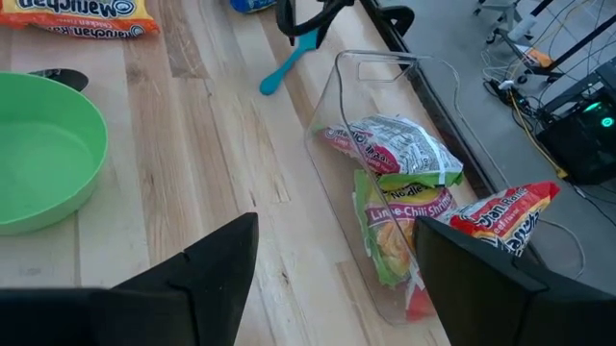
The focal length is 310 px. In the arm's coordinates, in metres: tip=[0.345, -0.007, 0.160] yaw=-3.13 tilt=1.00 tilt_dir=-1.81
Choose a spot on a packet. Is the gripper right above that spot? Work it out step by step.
Packet: at (82, 18)
Spot straight below the gripper: (241, 316)
Offset right in the picture ≈ -0.193 m
Offset up in the picture ≈ 0.250 m
Picture right, in the arm's axes = (cos(yaw), sin(yaw)) = (cos(-3.13), sin(-3.13)) = (-1.000, -0.012)
Picture up, in the arm's axes = (-sin(yaw), cos(yaw)) = (0.012, -1.000)
Move = offset right × picture right + offset up × picture up = -0.193 × (-1.000, -0.012) + 0.250 × (0.012, -1.000) = (0.196, -0.248) m
Goal = tip + move = (0.345, -0.007) + (0.196, -0.248) = (0.541, -0.255) m
Length of the move = √(0.196² + (-0.248)²) = 0.316 m
Lined up (within 0.02 m)? 0.316 ≥ 0.02, so no
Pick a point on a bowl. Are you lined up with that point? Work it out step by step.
Bowl: at (52, 123)
Spot straight below the gripper: (241, 316)
Offset right in the picture ≈ -0.175 m
Offset up in the picture ≈ 0.131 m
Picture right, in the arm's axes = (cos(yaw), sin(yaw)) = (cos(-3.13), sin(-3.13)) = (-1.000, -0.012)
Picture up, in the arm's axes = (-sin(yaw), cos(yaw)) = (0.012, -1.000)
Move = offset right × picture right + offset up × picture up = -0.175 × (-1.000, -0.012) + 0.131 × (0.012, -1.000) = (0.177, -0.129) m
Goal = tip + move = (0.345, -0.007) + (0.177, -0.129) = (0.522, -0.136) m
Length of the move = √(0.177² + (-0.129)²) = 0.219 m
Lined up (within 0.02 m)? 0.219 ≥ 0.02, so no
